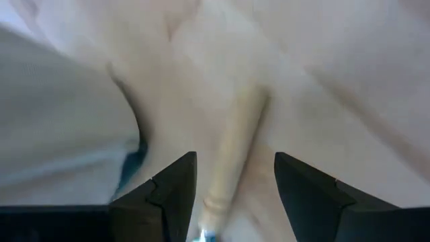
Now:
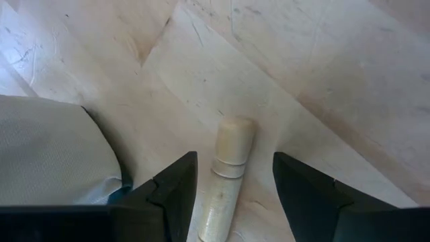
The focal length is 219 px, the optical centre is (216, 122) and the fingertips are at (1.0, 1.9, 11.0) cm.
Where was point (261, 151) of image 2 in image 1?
[272, 118]
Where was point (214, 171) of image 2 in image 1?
[225, 135]
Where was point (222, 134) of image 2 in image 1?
[236, 102]
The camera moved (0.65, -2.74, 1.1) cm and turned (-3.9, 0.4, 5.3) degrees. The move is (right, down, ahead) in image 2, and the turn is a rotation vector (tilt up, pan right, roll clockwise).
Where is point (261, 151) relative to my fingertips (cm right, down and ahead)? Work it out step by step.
In image 1: (272, 118)
Lens distortion: small
Without the rotation = (272, 118) rotated by (3.9, -0.4, -5.3) degrees = (269, 98)
Shift in y = 98 − 151 = -53 px
Pixels from centre = 98 − 122 = -24 px
Depth = (focal length × move down − pixels from centre × move ahead) / shift = (219 × (-2.74) − (-24) × 1.1) / (-53) = (-600.06 − (-26.4)) / (-53) = -573.66 / (-53) = 10.8 cm
Right of the camera = (x − centre x) × depth / focal length = (261 − 216) × 10.8 / 219 = 2.2 cm
Down from the camera = (y − centre y) × depth / focal length = (151 − 122) × 10.8 / 219 = 1.4 cm
Offset = (right, down, depth) − fingertips = (2.2, 1.4, 10.8) − (1.0, 1.9, 11.0) = (1.2, -0.5, -0.2) cm
Between the fingers? yes
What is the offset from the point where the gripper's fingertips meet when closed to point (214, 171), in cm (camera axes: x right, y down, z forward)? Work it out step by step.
In image 1: (225, 135)
Lens distortion: small
Without the rotation = (225, 135) rotated by (3.9, -0.4, -5.3) degrees = (224, 119)
Shift in y = 119 − 171 = -52 px
Pixels from centre = 119 − 122 = -3 px
Depth = (focal length × move down − pixels from centre × move ahead) / shift = (219 × (-2.74) − (-3) × 1.1) / (-52) = (-600.06 − (-3.3)) / (-52) = -596.76 / (-52) = 11.5 cm
Right of the camera = (x − centre x) × depth / focal length = (214 − 216) × 11.5 / 219 = -0.1 cm
Down from the camera = (y − centre y) × depth / focal length = (171 − 122) × 11.5 / 219 = 2.6 cm
Offset = (right, down, depth) − fingertips = (-0.1, 2.6, 11.5) − (1.0, 1.9, 11.0) = (-1.1, 0.7, 0.5) cm
Between the fingers? yes
